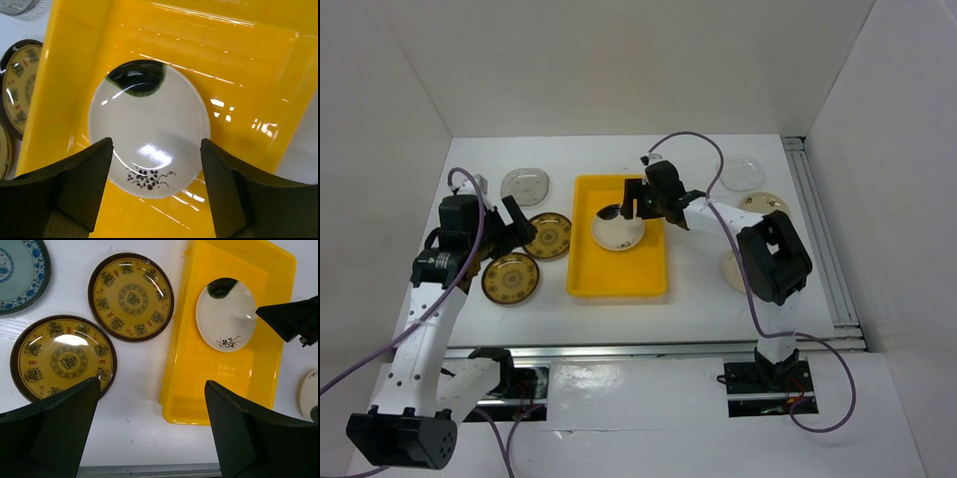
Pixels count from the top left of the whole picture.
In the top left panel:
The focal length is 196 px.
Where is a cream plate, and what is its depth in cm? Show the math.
Pixel: (149, 124)
Edge pixels: (118, 66), (182, 189)
Size in the image = √((182 − 118)² + (189 − 66)²) = 139 px
True size ≈ 14.8 cm
Depth = focal length × true size ÷ size in the image = 196 × 14.8 ÷ 139 = 20.9 cm
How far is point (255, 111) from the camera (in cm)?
18.5
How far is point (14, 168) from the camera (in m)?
0.326
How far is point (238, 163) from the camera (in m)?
0.093
